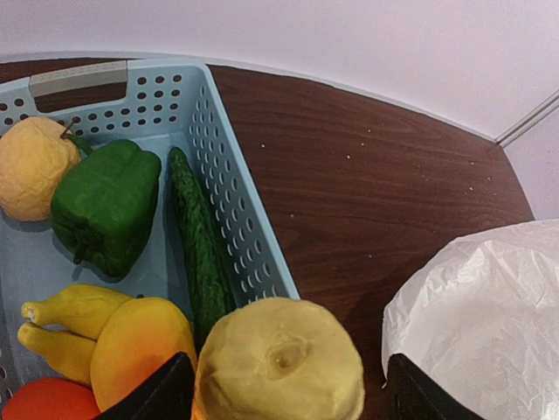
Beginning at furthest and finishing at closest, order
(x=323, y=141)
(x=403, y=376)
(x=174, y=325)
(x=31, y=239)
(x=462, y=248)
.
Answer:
(x=323, y=141)
(x=462, y=248)
(x=31, y=239)
(x=174, y=325)
(x=403, y=376)

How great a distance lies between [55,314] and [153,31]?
1.110ft

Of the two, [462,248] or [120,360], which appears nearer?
[120,360]

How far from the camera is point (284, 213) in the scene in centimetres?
28.0

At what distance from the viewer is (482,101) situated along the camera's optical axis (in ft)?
1.729

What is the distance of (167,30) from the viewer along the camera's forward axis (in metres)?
0.297

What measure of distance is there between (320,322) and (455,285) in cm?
16.5

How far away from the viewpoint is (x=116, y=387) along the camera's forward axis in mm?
107

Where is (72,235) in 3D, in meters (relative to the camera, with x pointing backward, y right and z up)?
(-0.155, -0.138, -0.011)

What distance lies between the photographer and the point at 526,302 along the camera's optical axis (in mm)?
171

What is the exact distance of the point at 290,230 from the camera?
0.901 ft

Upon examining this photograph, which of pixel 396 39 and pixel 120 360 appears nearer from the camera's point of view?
pixel 120 360

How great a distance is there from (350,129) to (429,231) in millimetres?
172

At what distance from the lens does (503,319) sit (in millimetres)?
181

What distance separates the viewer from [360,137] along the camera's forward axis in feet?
1.244

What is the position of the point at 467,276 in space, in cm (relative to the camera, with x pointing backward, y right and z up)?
(-20.3, 14.5, -4.7)

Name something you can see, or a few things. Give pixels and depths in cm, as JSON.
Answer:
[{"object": "yellow fruit", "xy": [279, 355], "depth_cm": 8.8}]

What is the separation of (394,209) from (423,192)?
3.11 inches
